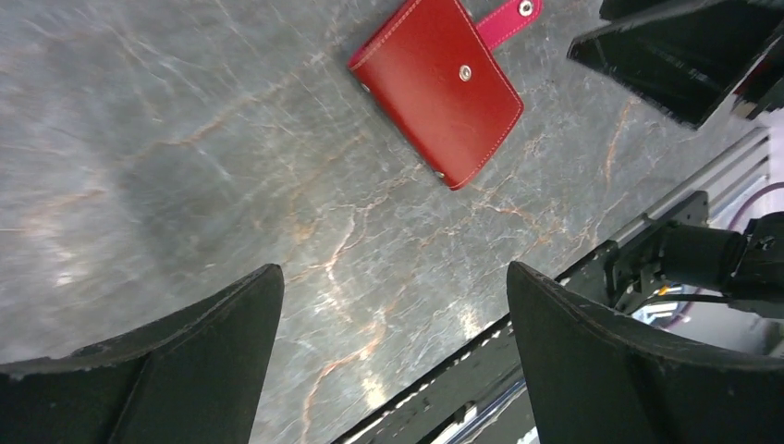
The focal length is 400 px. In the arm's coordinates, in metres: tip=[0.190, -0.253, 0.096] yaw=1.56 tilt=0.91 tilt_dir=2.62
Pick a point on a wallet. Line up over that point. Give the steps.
Wallet: at (428, 71)
Where the gripper would land: (308, 239)
Error right in the image ≈ 0.066 m
Error up in the image ≈ 0.096 m
Image right, in the arm's axes = (cos(yaw), sin(yaw)) = (cos(1.56), sin(1.56)) = (0.011, 1.000)
Image up, in the arm's axes = (-sin(yaw), cos(yaw)) = (-1.000, 0.011)
Move = error right × image right + error up × image up = 0.066 × (0.011, 1.000) + 0.096 × (-1.000, 0.011) = (-0.095, 0.067) m
New position = tip + move = (0.190, -0.253) + (-0.095, 0.067) = (0.095, -0.186) m
Distance to move = √((-0.095)² + 0.067²) = 0.116 m
Already lined up (within 0.02 m)? 0.116 ≥ 0.02, so no
